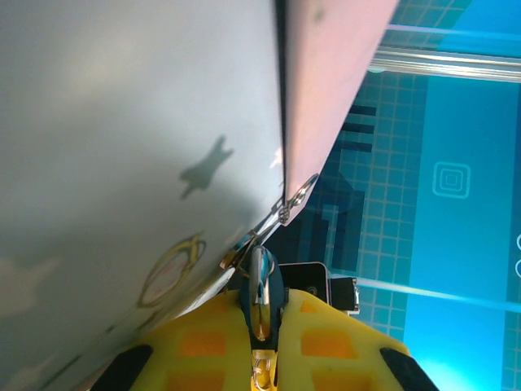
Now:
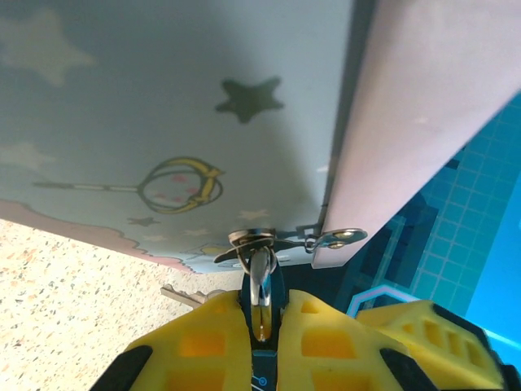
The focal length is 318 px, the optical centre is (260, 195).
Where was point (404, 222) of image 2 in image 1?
[338, 210]
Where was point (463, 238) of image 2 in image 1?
[391, 212]
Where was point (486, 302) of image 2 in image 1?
[423, 266]
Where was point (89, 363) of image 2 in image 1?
out of view
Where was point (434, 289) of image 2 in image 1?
[377, 266]
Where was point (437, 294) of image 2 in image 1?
[381, 270]
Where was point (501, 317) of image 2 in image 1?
[437, 276]
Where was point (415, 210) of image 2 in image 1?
[344, 197]
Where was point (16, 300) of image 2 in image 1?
out of view
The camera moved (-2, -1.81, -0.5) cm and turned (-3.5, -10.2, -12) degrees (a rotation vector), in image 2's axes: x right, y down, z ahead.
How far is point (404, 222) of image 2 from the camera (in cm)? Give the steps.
Same point in image 1: (338, 210)
Lens distortion: small
Without the rotation = (338, 210) rotated by (3.5, 10.2, 12) degrees = (398, 214)
Shift in y = 214 - 222 = -8 px, too small to triangulate
Depth ≈ 66.3 cm
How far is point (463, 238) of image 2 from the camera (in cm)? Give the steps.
Same point in image 1: (391, 212)
Lens distortion: small
Without the rotation = (391, 212) rotated by (3.5, 10.2, 12) degrees = (457, 229)
Shift in y = 229 - 238 = -9 px, too small to triangulate
Depth ≈ 63.3 cm
